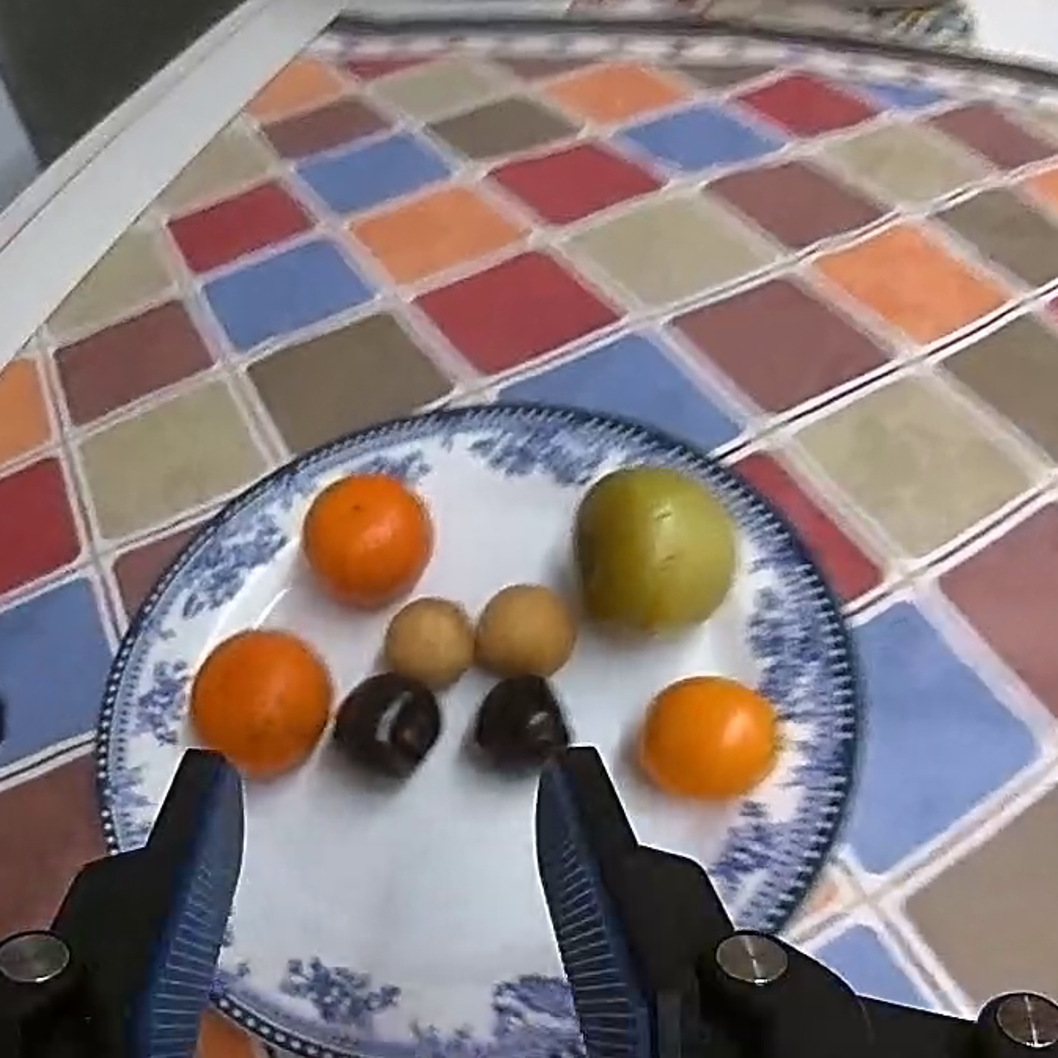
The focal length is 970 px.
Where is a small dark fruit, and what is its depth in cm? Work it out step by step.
Pixel: (387, 727)
Edge pixels: (361, 764), (417, 681)
Apparent span = √((417 - 361)² + (764 - 681)²) = 100 px
True span ≈ 2.7 cm
Depth = focal length × true span / apparent span = 970 × 2.7 / 100 = 26.2 cm
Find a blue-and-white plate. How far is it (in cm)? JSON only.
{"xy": [387, 947], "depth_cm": 22.8}
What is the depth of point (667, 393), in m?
0.34
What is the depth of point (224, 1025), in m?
0.23
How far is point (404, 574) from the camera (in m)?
0.29
